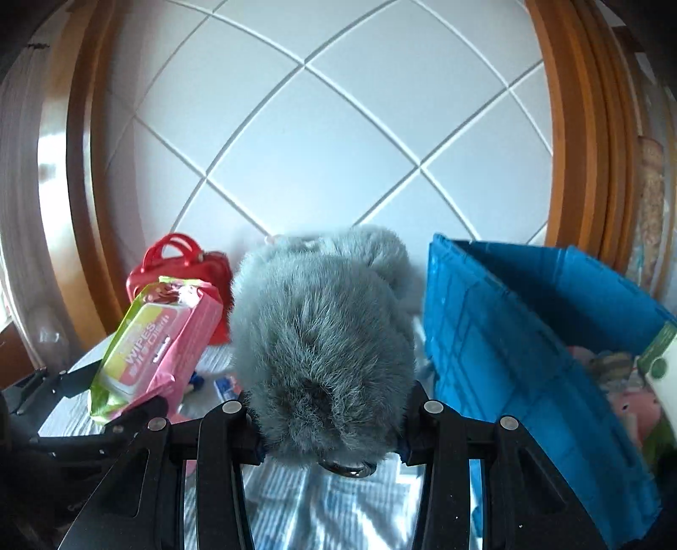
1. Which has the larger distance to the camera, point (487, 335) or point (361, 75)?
point (361, 75)
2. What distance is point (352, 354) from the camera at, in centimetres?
7.2 cm
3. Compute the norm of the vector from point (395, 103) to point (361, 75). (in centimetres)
12.3 cm
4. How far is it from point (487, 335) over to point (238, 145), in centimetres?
71.8 cm
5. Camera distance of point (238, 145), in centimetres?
61.1 cm
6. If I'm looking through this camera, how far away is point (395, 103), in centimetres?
54.5 cm
